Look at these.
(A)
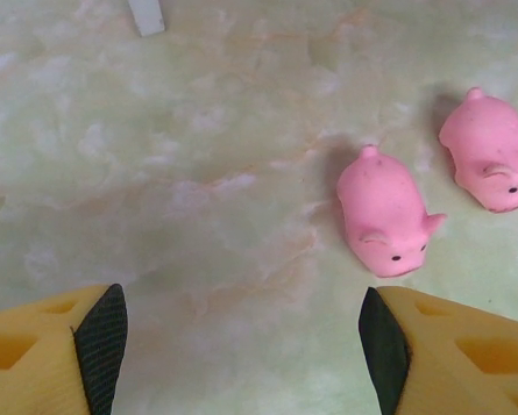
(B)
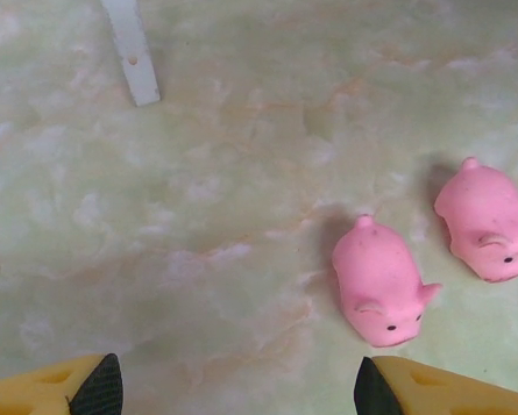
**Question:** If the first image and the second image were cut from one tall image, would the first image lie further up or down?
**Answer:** down

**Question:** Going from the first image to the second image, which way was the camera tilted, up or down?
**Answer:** up

